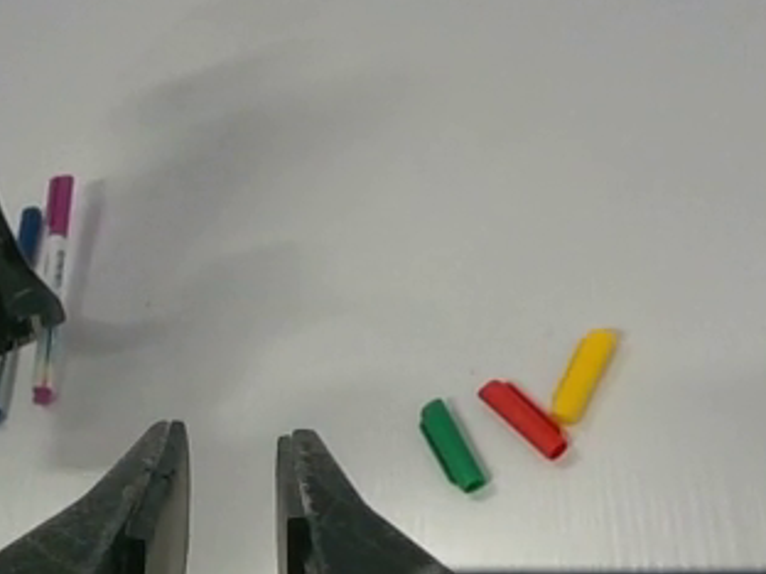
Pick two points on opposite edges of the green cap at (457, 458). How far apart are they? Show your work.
Actual size ≈ 4.3 cm
Endpoints: (427, 402), (474, 491)
Apparent size = √((474 - 427)² + (491 - 402)²) = 101 px
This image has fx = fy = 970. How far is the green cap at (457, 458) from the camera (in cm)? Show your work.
Depth = focal length · actual size / apparent size = 970 · 4.3 / 101 = 41.3 cm
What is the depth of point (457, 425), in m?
0.412
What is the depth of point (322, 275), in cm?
48.3
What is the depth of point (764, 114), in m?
0.426
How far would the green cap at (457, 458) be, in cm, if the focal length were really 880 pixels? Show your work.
Depth = focal length · actual size / apparent size = 880 · 4.3 / 101 = 37.5 cm
